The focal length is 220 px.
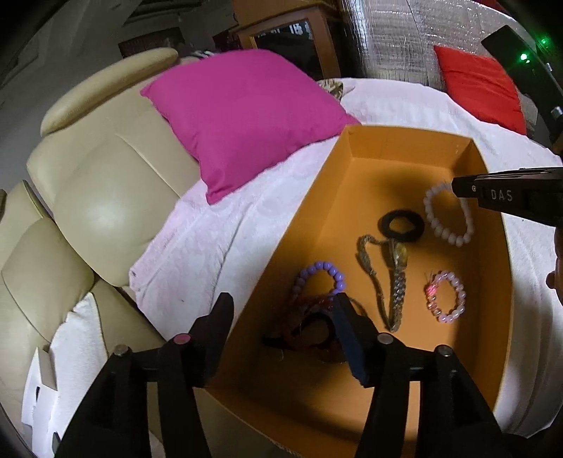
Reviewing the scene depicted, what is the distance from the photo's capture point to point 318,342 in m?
0.167

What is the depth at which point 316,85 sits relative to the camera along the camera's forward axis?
42.0cm

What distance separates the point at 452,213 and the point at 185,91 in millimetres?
499

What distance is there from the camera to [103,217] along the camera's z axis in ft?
1.027

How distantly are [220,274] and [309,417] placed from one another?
19.4cm

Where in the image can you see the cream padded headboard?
(98, 197)

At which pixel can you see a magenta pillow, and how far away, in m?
(246,113), 0.345 m

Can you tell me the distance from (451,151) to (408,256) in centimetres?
18.7

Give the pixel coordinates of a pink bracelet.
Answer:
(445, 296)

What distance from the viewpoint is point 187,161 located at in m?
0.399

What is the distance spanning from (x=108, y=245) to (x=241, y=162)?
306 millimetres

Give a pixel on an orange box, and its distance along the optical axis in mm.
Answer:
(303, 226), 210 mm

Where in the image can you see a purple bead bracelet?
[318,278]

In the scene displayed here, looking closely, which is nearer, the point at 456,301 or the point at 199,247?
the point at 456,301

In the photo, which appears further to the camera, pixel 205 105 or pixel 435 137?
pixel 205 105

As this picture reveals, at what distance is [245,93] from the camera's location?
1.143 ft

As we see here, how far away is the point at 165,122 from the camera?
1.248 ft

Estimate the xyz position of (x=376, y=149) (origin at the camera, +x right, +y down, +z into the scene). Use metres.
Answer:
(0.146, -0.142, 0.288)

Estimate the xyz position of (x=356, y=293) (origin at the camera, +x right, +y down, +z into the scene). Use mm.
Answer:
(69, 47, 185)

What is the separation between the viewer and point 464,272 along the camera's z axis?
6.04 inches

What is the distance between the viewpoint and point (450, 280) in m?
0.156

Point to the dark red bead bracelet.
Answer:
(313, 328)

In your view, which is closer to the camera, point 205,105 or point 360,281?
point 360,281
